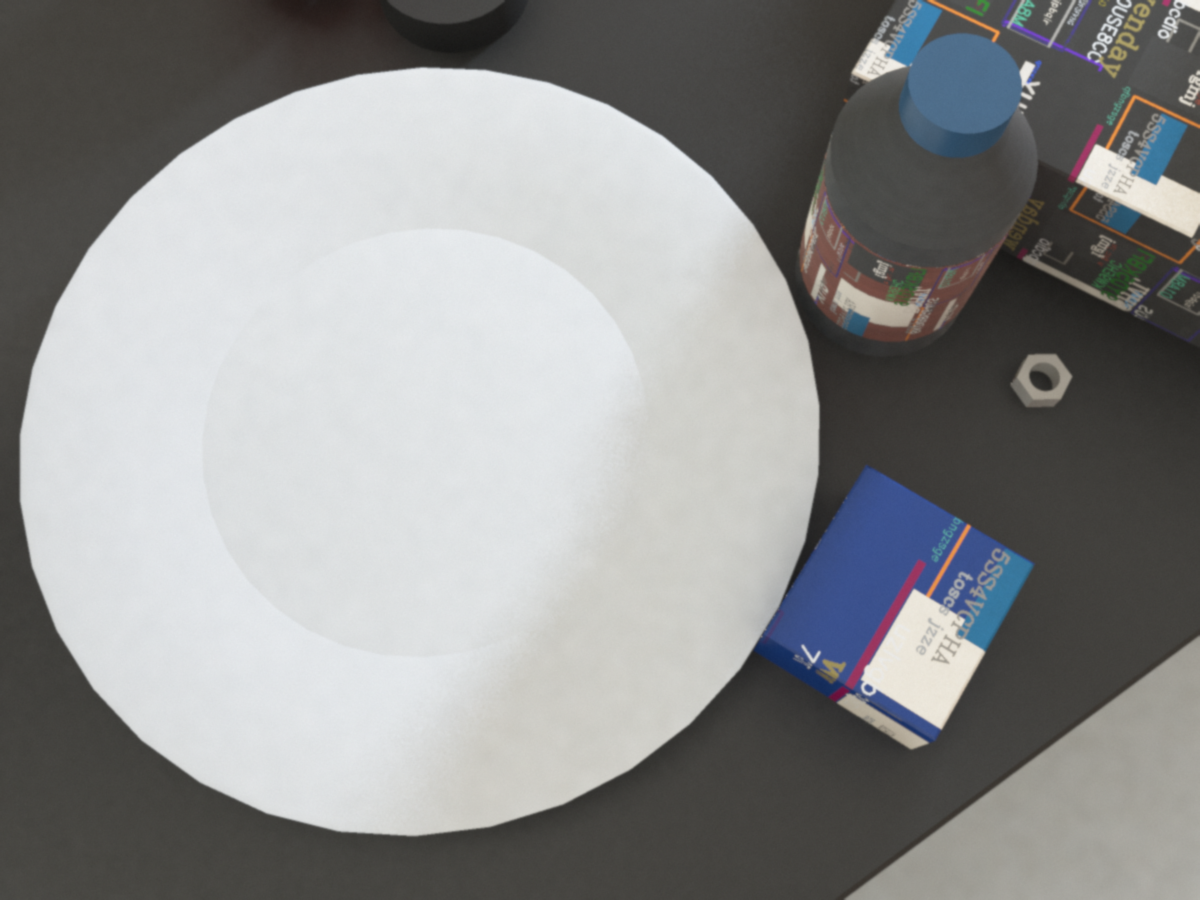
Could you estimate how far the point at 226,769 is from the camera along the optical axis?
0.419 metres

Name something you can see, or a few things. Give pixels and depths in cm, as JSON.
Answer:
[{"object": "nut", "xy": [1048, 368], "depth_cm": 46.4}, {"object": "bottle", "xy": [916, 197], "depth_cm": 37.8}]

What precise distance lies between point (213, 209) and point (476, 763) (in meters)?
0.215

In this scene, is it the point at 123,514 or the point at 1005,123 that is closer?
the point at 1005,123

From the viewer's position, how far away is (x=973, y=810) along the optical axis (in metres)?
1.048

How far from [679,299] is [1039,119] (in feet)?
0.425

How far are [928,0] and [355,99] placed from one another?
0.201m

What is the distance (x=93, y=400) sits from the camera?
45.8cm

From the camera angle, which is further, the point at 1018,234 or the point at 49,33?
the point at 49,33

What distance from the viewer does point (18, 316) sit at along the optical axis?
483 millimetres

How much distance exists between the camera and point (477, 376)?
468mm

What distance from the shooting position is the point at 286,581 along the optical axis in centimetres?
45.0

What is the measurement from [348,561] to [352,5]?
21.7 centimetres

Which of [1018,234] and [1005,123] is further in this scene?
[1018,234]

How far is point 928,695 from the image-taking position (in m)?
0.402

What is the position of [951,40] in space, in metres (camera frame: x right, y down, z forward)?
(0.094, -0.109, 0.362)

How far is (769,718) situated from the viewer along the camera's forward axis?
43.8 cm

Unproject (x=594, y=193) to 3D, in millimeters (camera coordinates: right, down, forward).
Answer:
(-2, -91, 478)
